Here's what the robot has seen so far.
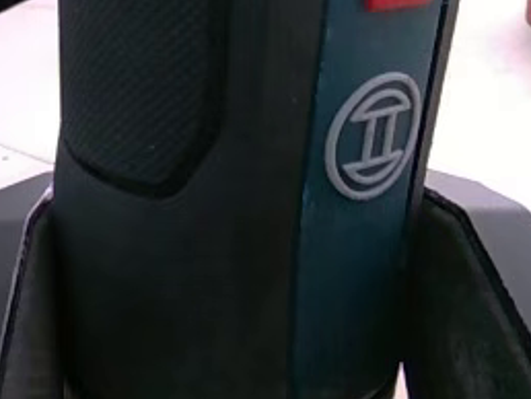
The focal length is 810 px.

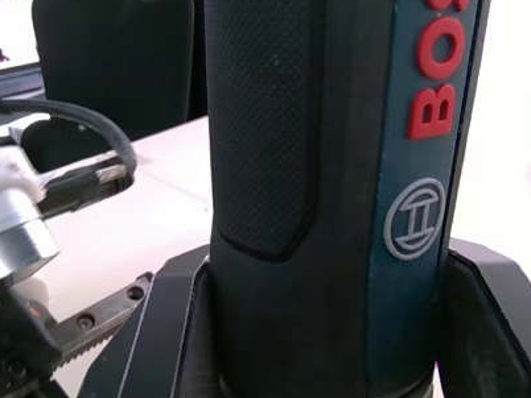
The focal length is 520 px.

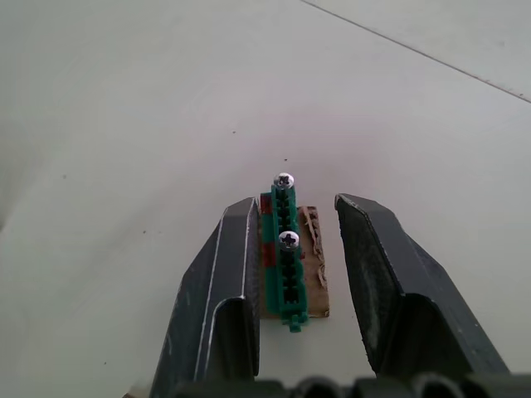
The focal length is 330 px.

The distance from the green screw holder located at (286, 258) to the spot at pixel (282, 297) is 0.012 m.
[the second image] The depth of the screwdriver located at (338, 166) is 0.064 m.
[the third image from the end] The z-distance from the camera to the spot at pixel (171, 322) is 0.075 m.
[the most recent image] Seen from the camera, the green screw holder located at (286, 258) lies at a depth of 0.098 m.
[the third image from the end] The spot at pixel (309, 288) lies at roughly 0.074 m from the camera.
